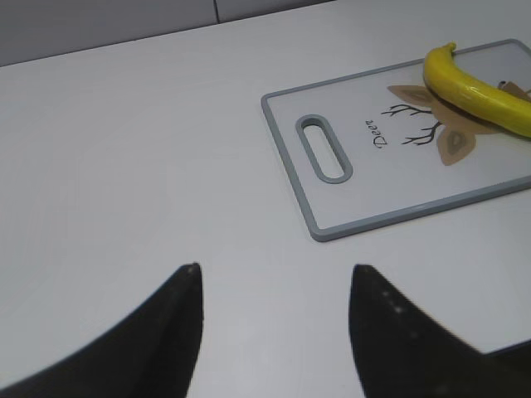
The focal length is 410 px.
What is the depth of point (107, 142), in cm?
49.9
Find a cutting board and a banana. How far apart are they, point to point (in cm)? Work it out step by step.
Cutting board: pixel (413, 157), depth ≈ 43.9 cm
Banana: pixel (473, 95), depth ≈ 44.8 cm
Gap in the image plane ≈ 9.6 cm
Depth gap = 44.8 − 43.9 = 0.9 cm
Straight-line distance = √(gap in the image plane² + depth gap²) = √(9.6² + 0.9²) = 9.6 cm
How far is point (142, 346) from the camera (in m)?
0.076
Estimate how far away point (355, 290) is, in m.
0.109
